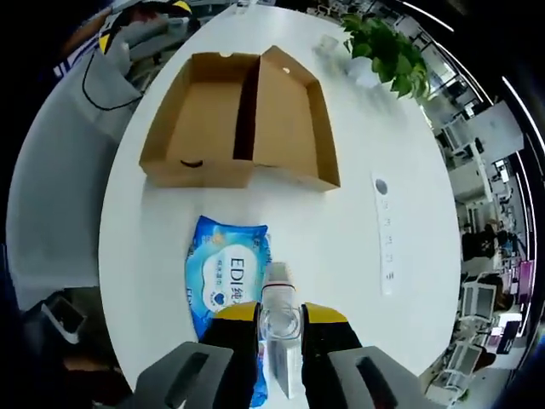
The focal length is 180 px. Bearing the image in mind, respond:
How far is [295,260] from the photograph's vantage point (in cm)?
29.3

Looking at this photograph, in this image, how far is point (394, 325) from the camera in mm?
327

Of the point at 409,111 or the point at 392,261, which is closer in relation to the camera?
the point at 392,261

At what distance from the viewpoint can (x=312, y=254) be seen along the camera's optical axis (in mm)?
302

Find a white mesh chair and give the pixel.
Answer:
[60,170]

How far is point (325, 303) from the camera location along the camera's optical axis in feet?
0.956

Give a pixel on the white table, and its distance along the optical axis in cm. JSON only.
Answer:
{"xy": [341, 256], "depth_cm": 31.7}

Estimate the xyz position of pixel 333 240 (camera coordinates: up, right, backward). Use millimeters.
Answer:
(-40, 97, -319)

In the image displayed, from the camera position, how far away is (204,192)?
27.3 cm

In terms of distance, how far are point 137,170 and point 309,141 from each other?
33.5cm

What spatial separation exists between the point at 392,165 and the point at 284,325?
0.495 metres

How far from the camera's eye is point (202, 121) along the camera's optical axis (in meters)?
0.290

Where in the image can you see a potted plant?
(387, 51)

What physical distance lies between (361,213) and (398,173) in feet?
0.712

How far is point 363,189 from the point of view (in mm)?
363

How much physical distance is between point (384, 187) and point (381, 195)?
0.029m

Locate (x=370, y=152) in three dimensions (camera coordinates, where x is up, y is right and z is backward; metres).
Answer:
(0.169, 0.232, -0.398)

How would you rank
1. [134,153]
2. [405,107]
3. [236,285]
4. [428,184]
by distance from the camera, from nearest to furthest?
[236,285], [134,153], [428,184], [405,107]

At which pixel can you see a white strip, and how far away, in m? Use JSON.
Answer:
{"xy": [385, 234], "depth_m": 0.359}

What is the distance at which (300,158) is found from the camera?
292 millimetres

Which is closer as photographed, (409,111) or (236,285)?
(236,285)

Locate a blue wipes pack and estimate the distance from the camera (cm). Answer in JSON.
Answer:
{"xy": [226, 277], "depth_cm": 22.3}

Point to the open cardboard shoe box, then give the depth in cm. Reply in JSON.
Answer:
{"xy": [243, 118], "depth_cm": 31.0}
